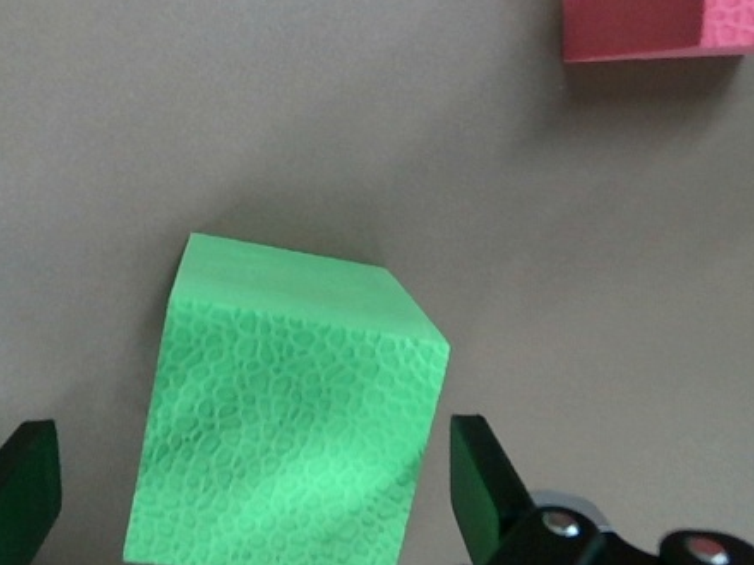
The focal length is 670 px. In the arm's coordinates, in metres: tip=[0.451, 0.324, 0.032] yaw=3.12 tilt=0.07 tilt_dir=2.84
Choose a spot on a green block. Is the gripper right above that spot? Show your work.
Green block: pixel (304, 365)
Going straight down, the gripper lands at: (255, 428)
Gap right in the image ≈ 0.010 m
Gap up in the image ≈ 0.026 m
Image right, in the arm's axes = (cos(yaw), sin(yaw)) = (cos(3.12), sin(3.12)) = (-1.000, 0.022)
Image up, in the arm's axes = (-sin(yaw), cos(yaw)) = (-0.022, -1.000)
Move = gap right × image right + gap up × image up = 0.010 × (-1.000, 0.022) + 0.026 × (-0.022, -1.000) = (-0.011, -0.026) m
Target = tip + move = (0.451, 0.324) + (-0.011, -0.026) = (0.440, 0.298) m
Distance to move = √((-0.011)² + (-0.026)²) = 0.028 m
Lined up (within 0.02 m)? 0.028 ≥ 0.02, so no
